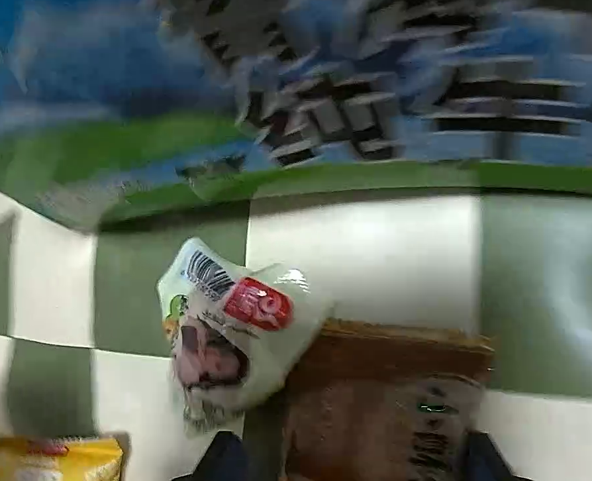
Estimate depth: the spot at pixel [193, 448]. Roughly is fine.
Its depth is about 12 cm.

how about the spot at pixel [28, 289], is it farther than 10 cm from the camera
yes

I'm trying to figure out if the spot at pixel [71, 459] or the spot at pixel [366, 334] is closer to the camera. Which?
The spot at pixel [366, 334], by the look of it.

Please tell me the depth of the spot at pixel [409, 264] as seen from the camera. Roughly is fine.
Estimated at 10 cm.

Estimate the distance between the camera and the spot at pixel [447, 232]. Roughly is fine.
Around 10 cm.

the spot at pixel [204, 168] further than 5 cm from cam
yes

